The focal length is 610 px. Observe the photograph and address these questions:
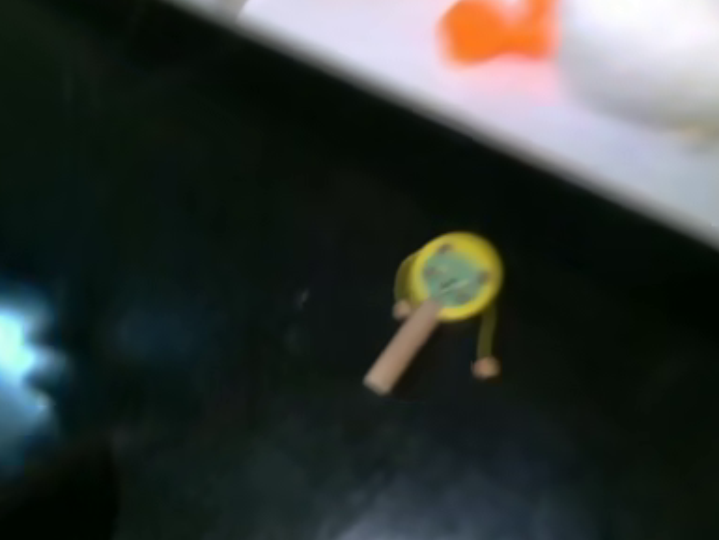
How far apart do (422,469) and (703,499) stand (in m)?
0.147

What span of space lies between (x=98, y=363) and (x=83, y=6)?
0.302m

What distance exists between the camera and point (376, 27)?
0.341 meters

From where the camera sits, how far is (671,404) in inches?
12.34

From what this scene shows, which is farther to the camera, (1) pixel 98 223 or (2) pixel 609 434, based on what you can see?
(1) pixel 98 223

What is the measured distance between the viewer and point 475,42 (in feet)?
1.050

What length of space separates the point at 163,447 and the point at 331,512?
0.384 ft

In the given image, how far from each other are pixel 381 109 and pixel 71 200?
0.241 m

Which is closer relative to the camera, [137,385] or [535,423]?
[535,423]

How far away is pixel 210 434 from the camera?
1.260ft

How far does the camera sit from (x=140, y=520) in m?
0.381

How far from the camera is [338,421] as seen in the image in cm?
36.2

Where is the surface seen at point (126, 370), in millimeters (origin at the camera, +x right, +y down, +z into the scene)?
(-152, 66, 414)

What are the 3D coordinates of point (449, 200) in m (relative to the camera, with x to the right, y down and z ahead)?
(0.057, -0.043, 0.380)

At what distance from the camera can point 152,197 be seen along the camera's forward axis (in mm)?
448

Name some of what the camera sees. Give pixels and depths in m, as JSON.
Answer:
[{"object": "rattle drum", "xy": [441, 292], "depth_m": 0.360}]

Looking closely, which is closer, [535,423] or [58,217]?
[535,423]

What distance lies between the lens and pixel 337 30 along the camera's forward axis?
34.7 centimetres
